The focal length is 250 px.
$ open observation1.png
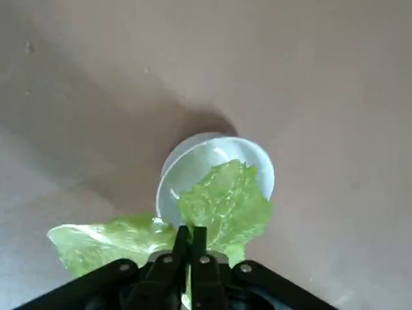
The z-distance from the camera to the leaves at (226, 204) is 157 mm.
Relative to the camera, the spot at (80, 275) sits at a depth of 138 mm.
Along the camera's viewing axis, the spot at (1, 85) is 186 mm out.
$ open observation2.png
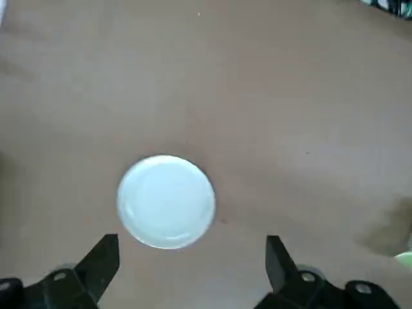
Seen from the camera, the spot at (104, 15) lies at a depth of 460 mm.
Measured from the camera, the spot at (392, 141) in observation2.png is 493 mm away.
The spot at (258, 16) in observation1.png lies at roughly 221 mm from the camera.
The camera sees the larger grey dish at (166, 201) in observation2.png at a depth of 492 mm.
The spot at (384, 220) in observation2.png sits 512 mm from the camera.
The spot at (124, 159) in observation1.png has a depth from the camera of 241 mm.
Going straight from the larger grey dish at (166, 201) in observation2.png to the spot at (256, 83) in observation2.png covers 287 mm.
